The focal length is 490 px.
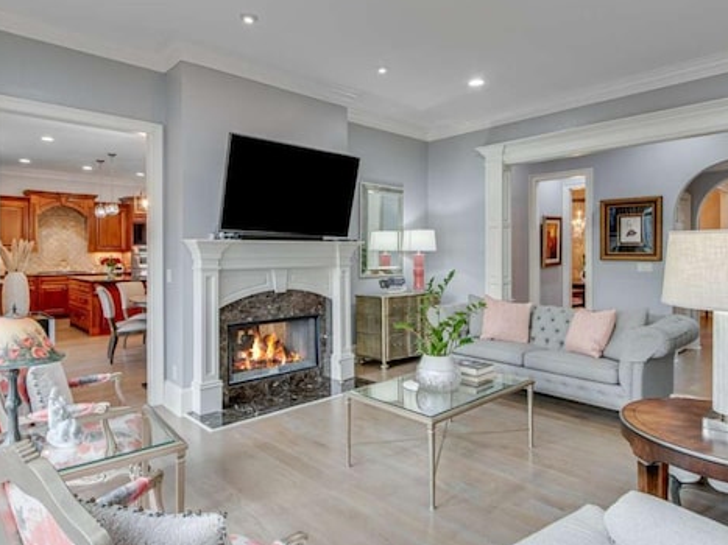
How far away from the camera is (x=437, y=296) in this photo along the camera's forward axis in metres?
3.51

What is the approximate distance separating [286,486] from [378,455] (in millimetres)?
679

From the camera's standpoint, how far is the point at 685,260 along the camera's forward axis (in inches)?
72.8

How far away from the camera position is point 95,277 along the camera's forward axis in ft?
29.5

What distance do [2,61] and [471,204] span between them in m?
4.74

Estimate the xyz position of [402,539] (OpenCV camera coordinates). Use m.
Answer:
(0.18, 1.24, 2.30)

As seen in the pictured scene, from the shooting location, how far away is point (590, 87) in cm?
484

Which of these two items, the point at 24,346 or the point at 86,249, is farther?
the point at 86,249

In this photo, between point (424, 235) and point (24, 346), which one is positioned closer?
point (24, 346)

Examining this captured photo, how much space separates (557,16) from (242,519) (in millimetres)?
3724

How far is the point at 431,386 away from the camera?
124 inches

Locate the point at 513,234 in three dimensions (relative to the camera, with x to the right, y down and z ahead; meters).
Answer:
(2.10, -0.54, 6.87)

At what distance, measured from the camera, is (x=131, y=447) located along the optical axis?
2183mm

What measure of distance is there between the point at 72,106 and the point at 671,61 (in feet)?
16.1

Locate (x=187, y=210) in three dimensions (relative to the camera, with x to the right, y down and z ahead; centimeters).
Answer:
(-143, -50, 401)

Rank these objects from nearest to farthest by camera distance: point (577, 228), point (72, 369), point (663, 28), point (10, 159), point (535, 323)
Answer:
point (663, 28) → point (535, 323) → point (72, 369) → point (10, 159) → point (577, 228)

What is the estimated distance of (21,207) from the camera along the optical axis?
8.88 metres

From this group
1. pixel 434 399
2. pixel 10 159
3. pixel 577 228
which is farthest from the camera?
pixel 577 228

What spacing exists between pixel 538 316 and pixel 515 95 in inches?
90.9

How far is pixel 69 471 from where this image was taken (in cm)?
196

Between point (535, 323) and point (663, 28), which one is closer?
point (663, 28)

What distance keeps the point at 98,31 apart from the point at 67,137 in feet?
11.3

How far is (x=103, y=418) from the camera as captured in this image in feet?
7.92
